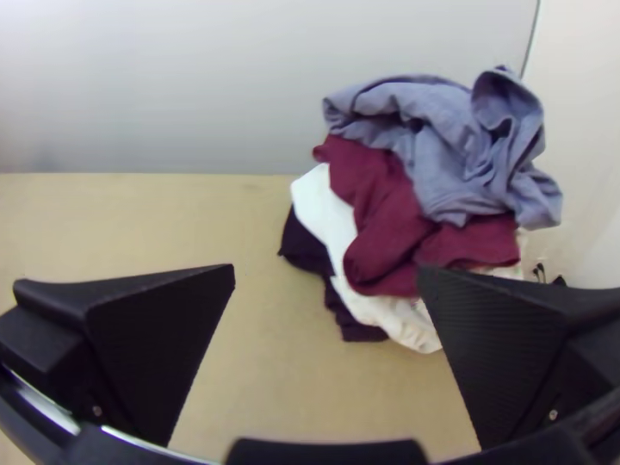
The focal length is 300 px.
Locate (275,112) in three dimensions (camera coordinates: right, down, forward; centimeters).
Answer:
(-7.8, -25.9, 60.2)

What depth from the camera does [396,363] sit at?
1.037 feet

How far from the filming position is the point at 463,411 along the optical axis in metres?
0.263

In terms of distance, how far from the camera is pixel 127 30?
0.444 m

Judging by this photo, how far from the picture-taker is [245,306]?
365mm

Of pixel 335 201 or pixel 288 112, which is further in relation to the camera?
pixel 288 112

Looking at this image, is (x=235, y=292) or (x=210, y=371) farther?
(x=235, y=292)

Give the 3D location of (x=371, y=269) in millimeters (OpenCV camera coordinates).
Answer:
(44, 28, 211)

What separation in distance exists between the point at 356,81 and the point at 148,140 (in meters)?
0.522

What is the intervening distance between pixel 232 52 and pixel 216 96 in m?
0.107

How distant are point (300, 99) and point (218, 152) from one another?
23.8cm

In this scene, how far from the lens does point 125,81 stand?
0.527 meters

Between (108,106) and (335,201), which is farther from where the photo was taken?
(108,106)

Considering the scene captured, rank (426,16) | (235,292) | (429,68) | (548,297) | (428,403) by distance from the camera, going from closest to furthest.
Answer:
1. (548,297)
2. (428,403)
3. (235,292)
4. (426,16)
5. (429,68)

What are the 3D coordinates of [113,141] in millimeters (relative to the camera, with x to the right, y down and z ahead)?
(-528, -221, 632)

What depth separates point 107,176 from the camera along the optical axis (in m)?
0.547

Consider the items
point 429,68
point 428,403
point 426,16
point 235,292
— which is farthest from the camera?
point 429,68

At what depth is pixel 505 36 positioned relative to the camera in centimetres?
44.4

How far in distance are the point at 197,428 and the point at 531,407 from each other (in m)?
0.311

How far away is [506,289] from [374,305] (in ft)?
0.844

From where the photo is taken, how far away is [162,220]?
0.464 meters

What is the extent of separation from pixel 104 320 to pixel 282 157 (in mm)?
663

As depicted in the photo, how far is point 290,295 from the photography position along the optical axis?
1.254 feet
